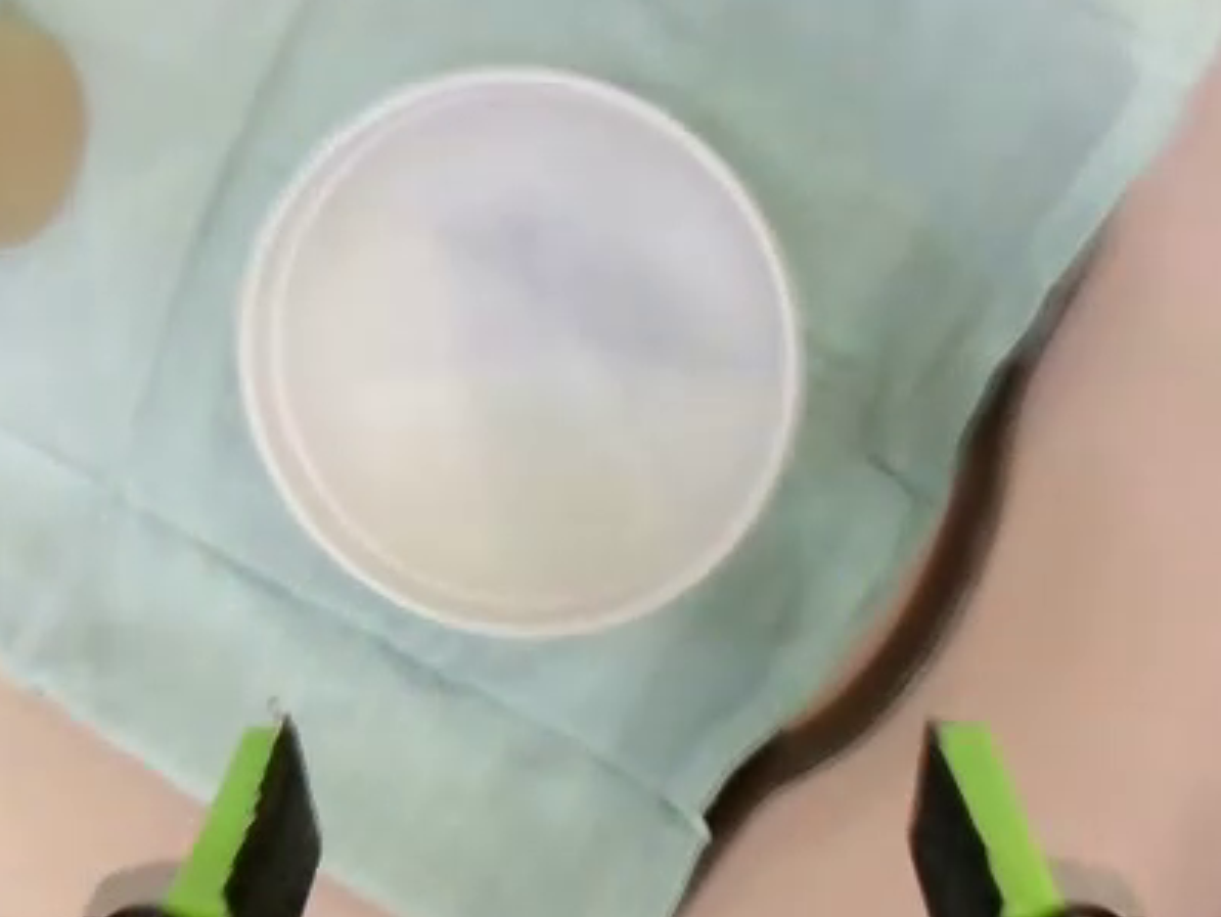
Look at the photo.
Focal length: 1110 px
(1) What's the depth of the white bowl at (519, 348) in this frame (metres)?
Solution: 0.257 m
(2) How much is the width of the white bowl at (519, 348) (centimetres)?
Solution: 12.4 cm
